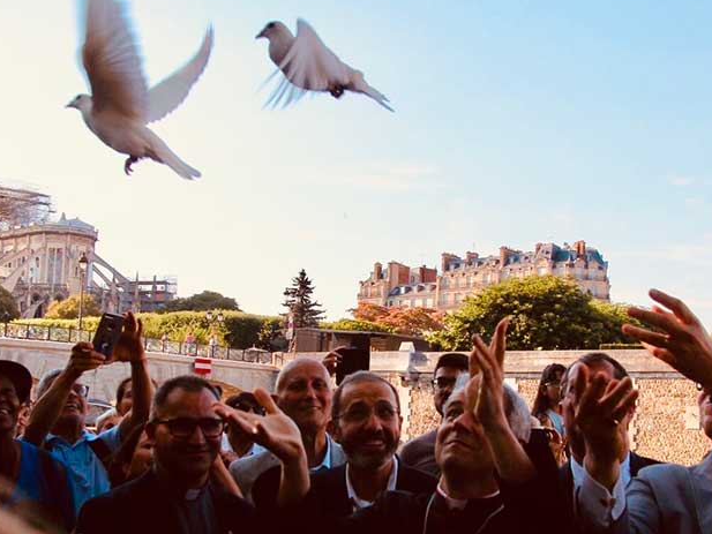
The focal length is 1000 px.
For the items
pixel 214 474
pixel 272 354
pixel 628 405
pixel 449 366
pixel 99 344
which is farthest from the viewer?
pixel 272 354

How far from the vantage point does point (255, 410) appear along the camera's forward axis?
21.6 ft

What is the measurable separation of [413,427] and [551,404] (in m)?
29.1

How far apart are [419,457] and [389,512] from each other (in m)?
2.06

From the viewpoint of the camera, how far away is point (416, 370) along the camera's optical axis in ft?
119

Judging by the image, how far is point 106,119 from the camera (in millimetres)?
3348

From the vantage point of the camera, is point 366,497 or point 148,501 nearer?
point 148,501

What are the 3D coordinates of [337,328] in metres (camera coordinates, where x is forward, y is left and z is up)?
(65.61, 1.18, -4.06)

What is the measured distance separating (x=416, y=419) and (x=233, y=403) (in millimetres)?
29841

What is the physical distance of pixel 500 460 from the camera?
2.75 meters

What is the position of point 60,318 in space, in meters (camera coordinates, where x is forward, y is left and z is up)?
(77.09, 22.36, -4.00)

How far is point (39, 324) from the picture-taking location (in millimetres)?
52524

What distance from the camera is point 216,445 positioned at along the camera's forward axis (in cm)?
339

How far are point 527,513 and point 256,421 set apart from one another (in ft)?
2.92

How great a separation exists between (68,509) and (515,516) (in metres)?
1.95

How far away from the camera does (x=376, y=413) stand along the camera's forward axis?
12.9 feet

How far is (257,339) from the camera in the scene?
7139 cm

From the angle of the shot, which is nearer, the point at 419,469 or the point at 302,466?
the point at 302,466

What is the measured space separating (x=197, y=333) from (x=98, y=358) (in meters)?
61.8

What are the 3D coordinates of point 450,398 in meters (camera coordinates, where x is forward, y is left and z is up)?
(3.69, -0.35, -0.49)

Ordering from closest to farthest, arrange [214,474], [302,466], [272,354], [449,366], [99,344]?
[302,466]
[214,474]
[99,344]
[449,366]
[272,354]

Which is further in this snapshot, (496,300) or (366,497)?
(496,300)

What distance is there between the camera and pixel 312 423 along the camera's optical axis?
4788 mm
